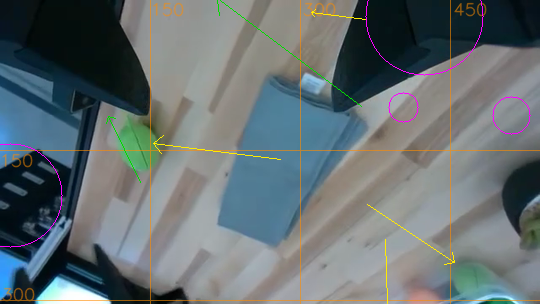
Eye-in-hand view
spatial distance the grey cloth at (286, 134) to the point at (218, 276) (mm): 351
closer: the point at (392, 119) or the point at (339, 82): point at (339, 82)
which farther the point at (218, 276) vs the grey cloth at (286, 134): point at (218, 276)
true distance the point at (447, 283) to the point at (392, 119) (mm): 288
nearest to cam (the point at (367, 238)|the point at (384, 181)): point at (384, 181)
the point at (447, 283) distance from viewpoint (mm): 413
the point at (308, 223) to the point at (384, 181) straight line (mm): 129
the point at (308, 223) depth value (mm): 419
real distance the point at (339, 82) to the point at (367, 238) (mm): 376
